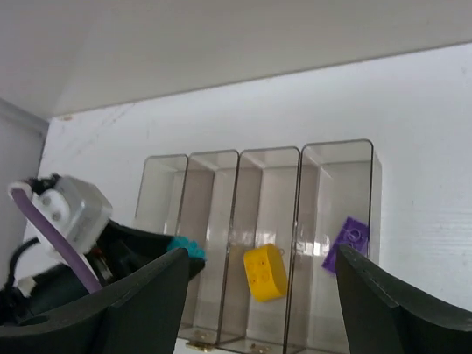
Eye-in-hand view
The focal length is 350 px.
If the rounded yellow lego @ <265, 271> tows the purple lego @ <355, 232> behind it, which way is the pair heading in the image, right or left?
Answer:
Left
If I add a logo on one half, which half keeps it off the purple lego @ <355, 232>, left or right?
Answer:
Left
